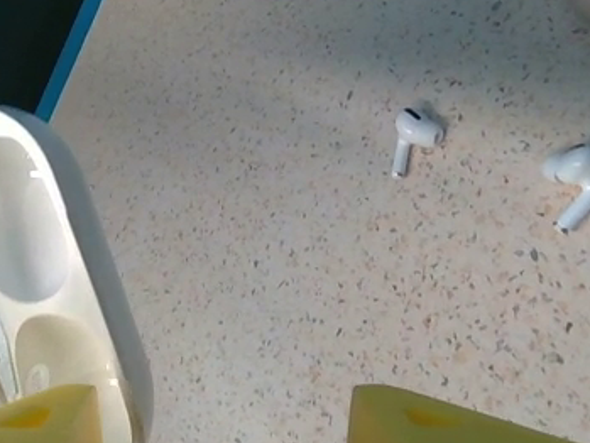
Using depth, how far is the spot at pixel <222, 98> from the spot at pixel <185, 271> (centimetres)?
Answer:
roughly 11.8 cm
What's the depth of the spot at pixel <359, 284> in this frame (centimetres)?
Answer:
Approximately 31.8 cm.
The spot at pixel <164, 180> is how far from the camera (centimetres)?
Answer:
I'd estimate 46.2 cm.
Work out whether the spot at pixel <163, 360> or the spot at pixel <178, 66> is the more distant one.
Answer:
The spot at pixel <178, 66>.
distance camera the spot at pixel <27, 225>
(Unit: centimetres)
Answer:
Somewhere near 10.0 cm.
